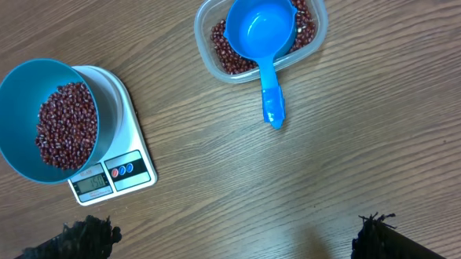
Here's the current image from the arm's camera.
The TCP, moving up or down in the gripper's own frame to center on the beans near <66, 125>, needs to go 7 centimetres down.
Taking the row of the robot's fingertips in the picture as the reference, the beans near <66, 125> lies above it.
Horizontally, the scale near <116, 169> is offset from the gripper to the left.
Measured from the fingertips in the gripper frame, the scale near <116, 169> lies 20 centimetres to the left, 15 centimetres down and 29 centimetres forward.
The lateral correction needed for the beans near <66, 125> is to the left.
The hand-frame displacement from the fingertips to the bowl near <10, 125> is 33 centimetres to the left, 6 centimetres down and 27 centimetres forward.
